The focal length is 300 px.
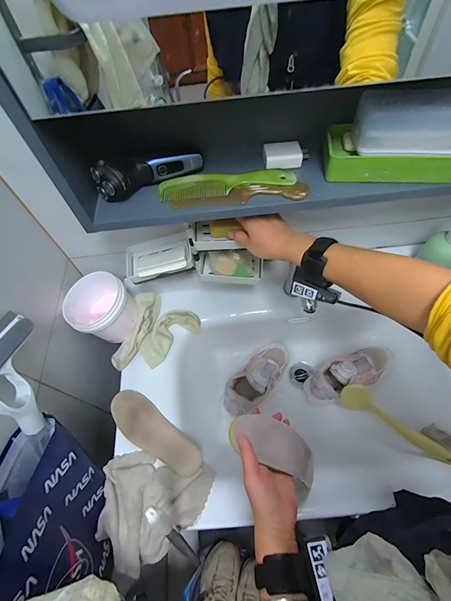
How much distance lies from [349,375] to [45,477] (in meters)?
0.571

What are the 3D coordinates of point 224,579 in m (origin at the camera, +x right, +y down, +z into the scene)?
(-0.002, 0.712, 0.770)

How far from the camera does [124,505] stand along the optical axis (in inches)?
19.48

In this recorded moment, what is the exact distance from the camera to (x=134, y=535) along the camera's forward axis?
48.2 cm

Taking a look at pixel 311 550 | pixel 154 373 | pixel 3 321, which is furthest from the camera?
pixel 154 373

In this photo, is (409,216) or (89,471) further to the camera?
(409,216)

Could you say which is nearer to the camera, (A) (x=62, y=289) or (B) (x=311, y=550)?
(B) (x=311, y=550)

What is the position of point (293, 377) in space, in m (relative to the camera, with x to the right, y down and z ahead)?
(0.166, 0.187, 0.732)

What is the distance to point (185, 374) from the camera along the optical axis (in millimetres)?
676

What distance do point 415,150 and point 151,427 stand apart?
594mm

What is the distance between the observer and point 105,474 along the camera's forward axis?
1.697 ft

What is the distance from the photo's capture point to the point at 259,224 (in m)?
0.462

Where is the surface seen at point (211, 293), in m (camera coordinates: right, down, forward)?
(-0.033, -0.017, 0.714)

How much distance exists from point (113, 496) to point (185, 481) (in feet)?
0.394

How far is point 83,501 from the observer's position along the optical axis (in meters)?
0.466

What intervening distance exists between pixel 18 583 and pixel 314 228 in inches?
27.19

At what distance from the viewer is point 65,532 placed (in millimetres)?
417

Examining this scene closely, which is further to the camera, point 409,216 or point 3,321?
point 409,216

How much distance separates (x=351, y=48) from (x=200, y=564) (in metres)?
1.208

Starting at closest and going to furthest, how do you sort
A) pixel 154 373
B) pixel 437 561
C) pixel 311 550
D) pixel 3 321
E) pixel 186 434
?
pixel 437 561, pixel 311 550, pixel 3 321, pixel 186 434, pixel 154 373

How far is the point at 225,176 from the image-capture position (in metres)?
0.431

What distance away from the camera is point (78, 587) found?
34.3 cm

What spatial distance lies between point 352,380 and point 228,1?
621mm
